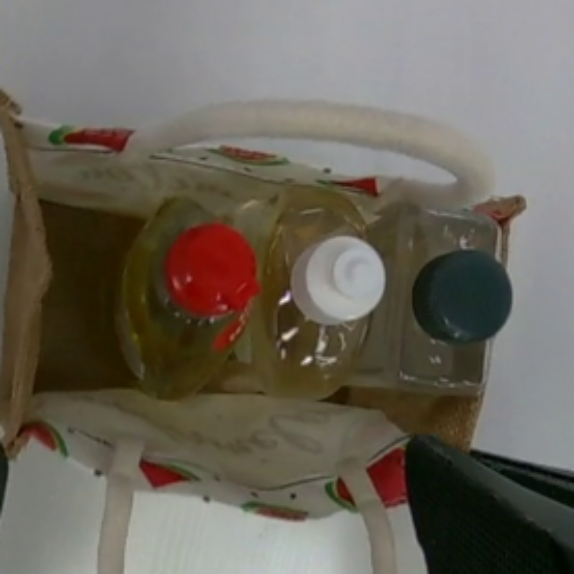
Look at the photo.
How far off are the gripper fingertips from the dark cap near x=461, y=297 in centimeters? About 15.4 cm
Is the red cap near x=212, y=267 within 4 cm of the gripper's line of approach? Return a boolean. True
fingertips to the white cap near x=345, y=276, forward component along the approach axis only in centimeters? About 9.7 cm
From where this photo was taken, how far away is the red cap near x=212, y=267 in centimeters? About 21.8 cm
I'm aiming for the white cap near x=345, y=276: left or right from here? Right
